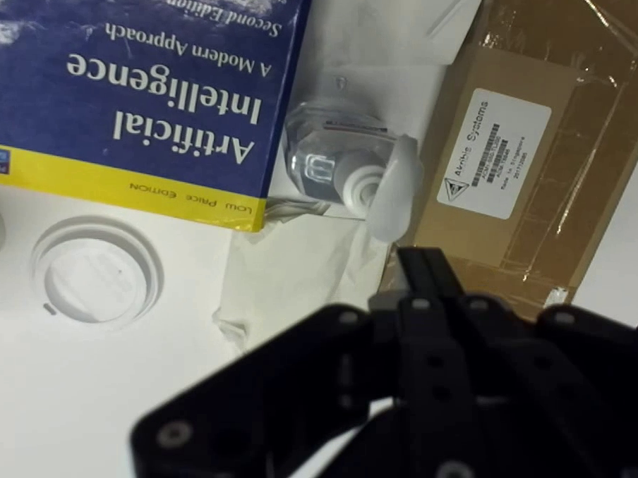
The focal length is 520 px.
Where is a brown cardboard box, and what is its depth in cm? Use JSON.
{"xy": [562, 73], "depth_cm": 31.7}
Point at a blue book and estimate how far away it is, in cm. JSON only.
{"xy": [123, 66], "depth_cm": 29.4}
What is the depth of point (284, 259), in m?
0.382
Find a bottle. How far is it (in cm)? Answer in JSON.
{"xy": [352, 163], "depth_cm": 24.8}
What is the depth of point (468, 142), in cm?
33.5
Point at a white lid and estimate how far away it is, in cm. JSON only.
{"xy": [95, 268], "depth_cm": 36.7}
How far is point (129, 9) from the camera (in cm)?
28.4
